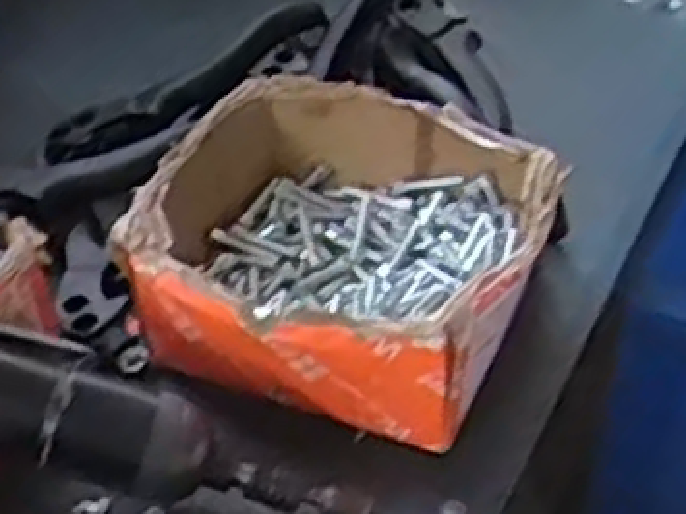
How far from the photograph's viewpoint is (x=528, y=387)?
55.5 centimetres

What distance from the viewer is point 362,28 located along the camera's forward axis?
68.0 centimetres

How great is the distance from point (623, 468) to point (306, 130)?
370 mm

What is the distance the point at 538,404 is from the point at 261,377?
0.133m

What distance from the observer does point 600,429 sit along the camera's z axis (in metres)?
0.801

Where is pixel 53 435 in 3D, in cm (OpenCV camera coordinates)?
(-10.9, 6.7, 45.4)

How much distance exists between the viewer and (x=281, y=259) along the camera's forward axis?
0.576 meters

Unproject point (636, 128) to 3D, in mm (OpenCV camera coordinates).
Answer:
(235, -103, 969)

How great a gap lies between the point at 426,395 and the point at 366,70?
0.785 feet

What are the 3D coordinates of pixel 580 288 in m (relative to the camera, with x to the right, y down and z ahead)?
(0.117, 0.016, 0.598)

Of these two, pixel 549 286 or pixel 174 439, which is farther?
pixel 549 286

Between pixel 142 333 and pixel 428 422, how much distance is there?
13.8 cm

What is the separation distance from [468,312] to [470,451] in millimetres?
78

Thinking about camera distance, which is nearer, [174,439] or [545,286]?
[174,439]

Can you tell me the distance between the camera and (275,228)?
1.936 ft

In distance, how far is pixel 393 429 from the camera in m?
0.515

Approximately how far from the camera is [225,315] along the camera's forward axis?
0.487 m

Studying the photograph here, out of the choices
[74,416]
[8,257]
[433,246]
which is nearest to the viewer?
[74,416]

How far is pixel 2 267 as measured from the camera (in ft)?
1.652

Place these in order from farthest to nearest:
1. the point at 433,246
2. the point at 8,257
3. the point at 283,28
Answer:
the point at 283,28 → the point at 433,246 → the point at 8,257

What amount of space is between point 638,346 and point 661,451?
108mm

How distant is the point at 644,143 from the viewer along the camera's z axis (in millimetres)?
991
